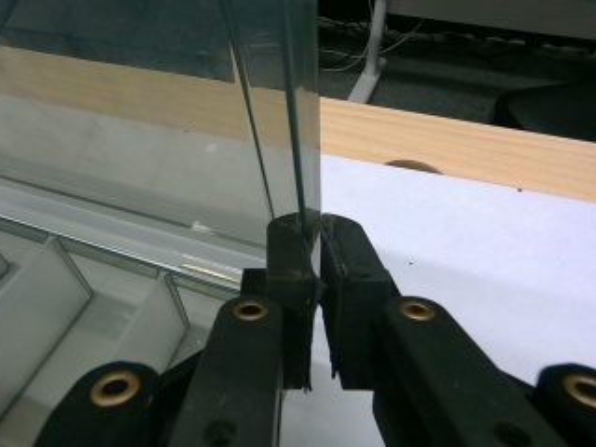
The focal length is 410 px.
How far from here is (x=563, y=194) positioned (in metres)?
0.26

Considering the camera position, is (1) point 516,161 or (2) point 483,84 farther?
(2) point 483,84

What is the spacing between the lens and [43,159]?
0.13 metres

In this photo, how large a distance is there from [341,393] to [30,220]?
0.14 m

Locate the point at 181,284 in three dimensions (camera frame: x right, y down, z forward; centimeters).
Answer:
(-3.9, 2.0, 13.5)

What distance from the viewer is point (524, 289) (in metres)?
0.18

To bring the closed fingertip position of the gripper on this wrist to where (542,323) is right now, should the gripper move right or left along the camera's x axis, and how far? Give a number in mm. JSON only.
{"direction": "right", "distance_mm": 98}

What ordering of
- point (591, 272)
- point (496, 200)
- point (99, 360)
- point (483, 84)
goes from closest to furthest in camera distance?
point (99, 360) → point (591, 272) → point (496, 200) → point (483, 84)

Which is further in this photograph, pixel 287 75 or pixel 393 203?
pixel 393 203

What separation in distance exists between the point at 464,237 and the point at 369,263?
5.46 inches

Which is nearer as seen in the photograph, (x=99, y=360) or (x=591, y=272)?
(x=99, y=360)

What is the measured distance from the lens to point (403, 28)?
1663 millimetres

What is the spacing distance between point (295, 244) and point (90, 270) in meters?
0.11

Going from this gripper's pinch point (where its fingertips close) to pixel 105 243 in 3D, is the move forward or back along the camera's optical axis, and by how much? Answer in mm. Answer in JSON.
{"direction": "forward", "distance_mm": 30}

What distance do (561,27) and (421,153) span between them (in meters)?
1.36

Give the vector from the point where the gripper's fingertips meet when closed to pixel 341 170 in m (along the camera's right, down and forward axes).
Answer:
(0.022, -0.037, 0.121)

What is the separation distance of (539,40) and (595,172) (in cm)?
174.3

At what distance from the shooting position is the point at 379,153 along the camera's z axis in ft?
0.93

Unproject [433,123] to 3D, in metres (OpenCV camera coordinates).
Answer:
(0.100, -0.074, 0.307)

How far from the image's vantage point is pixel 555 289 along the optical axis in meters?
0.18

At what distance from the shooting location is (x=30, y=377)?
0.15 meters

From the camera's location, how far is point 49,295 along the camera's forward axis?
0.492 feet

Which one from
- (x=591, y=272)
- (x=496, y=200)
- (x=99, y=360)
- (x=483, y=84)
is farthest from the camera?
(x=483, y=84)

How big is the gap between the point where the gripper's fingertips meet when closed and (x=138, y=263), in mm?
64

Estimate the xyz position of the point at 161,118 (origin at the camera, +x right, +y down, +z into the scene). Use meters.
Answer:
(-0.030, -0.023, 0.086)

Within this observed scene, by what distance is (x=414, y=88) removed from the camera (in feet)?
4.95

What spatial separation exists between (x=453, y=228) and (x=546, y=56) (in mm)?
1850
